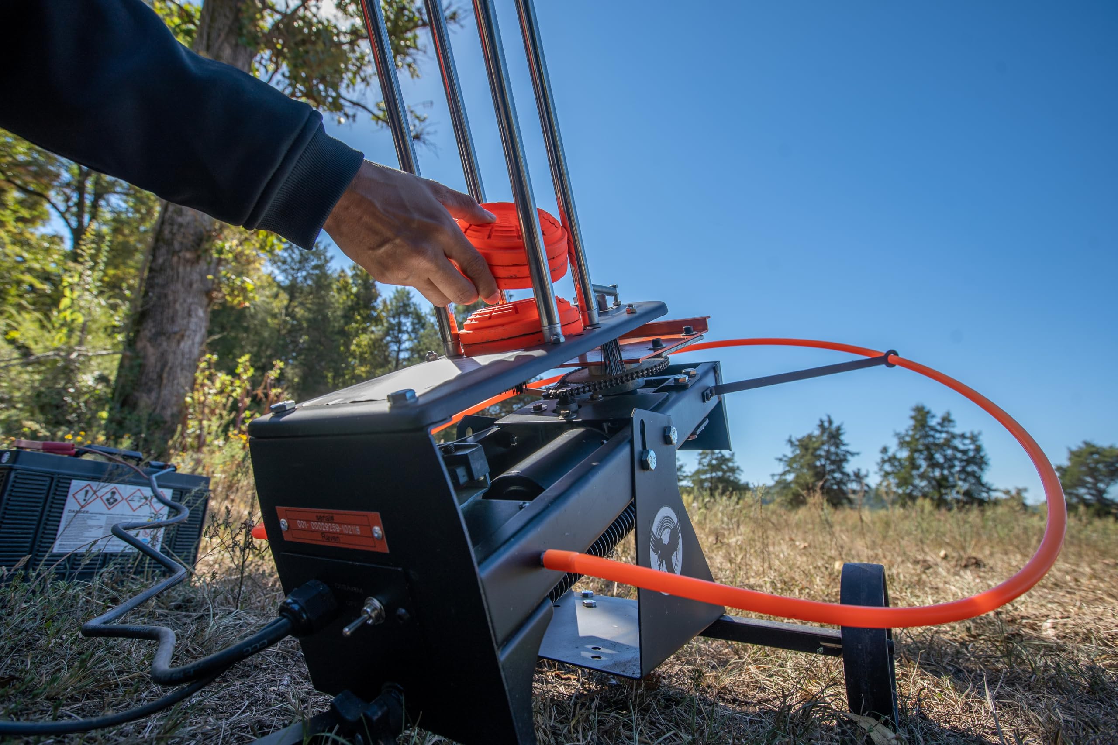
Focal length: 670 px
How far is the sleeve cuff near (311,190) from where the picture was taken? [inches] 23.5
Which object has the greater depth, the metal base plate near (595,634) or the coil spring near (601,547)? metal base plate
ok so the flat steel mounting plate near (443,384) and the spot at pixel (439,244), which one is further away from the camera in this shot spot at pixel (439,244)
